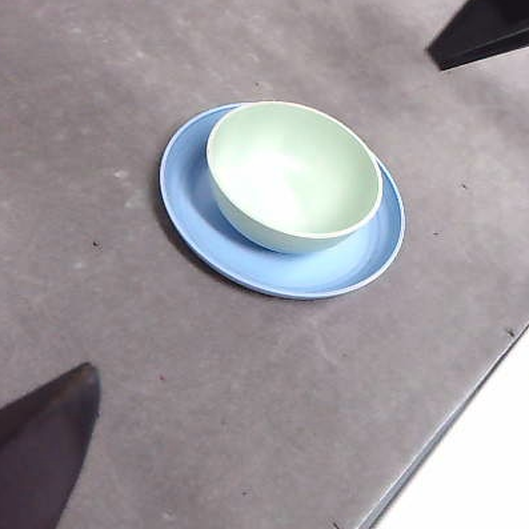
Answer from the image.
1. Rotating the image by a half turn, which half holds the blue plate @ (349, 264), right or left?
left
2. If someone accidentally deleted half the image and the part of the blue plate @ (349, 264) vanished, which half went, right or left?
right
